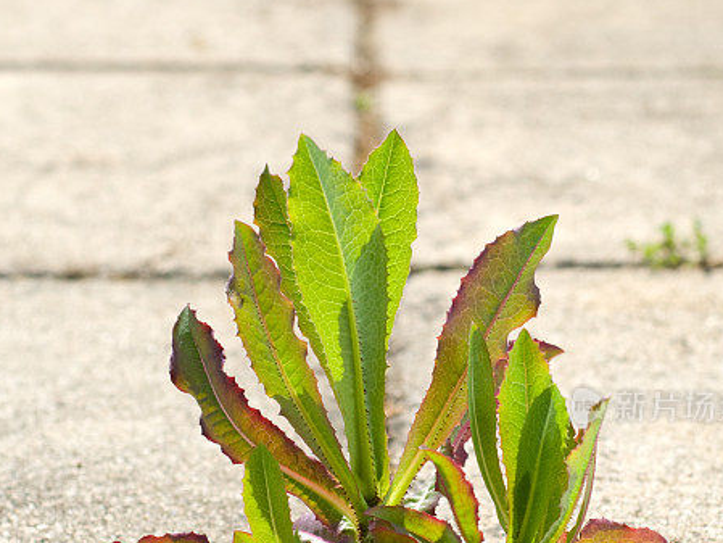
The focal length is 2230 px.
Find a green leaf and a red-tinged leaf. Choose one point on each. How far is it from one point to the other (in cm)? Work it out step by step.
Green leaf: at (343, 298), depth ≈ 79.8 cm
Red-tinged leaf: at (496, 319), depth ≈ 81.3 cm
Gap across the image ≈ 5.6 cm
Depth gap = 81.3 - 79.8 = 1.5 cm
Distance = √(gap across the image² + depth gap²) = √(5.6² + 1.5²) = 5.8 cm
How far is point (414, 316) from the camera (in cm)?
108.9
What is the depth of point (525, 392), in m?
0.786
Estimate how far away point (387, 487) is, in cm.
82.5
